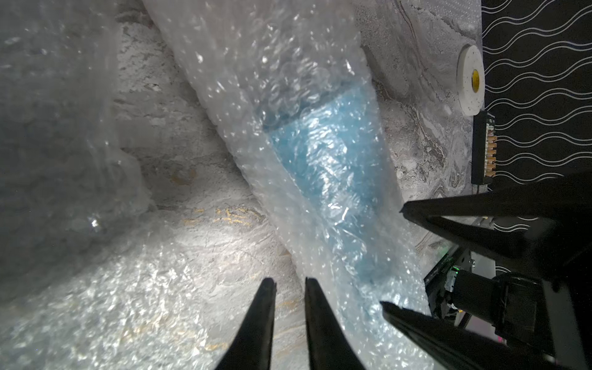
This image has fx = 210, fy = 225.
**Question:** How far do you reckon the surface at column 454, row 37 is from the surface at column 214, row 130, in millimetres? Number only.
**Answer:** 462

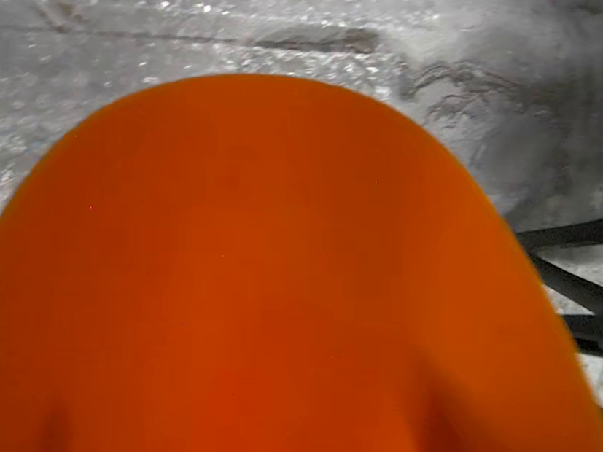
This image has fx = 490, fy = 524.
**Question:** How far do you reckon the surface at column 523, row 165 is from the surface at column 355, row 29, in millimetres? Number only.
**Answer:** 124

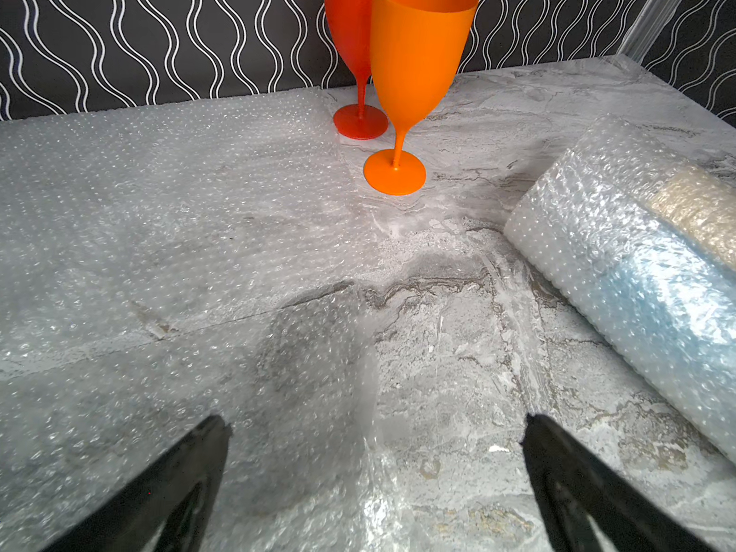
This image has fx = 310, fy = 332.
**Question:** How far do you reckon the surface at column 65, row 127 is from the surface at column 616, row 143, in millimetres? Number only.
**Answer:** 606

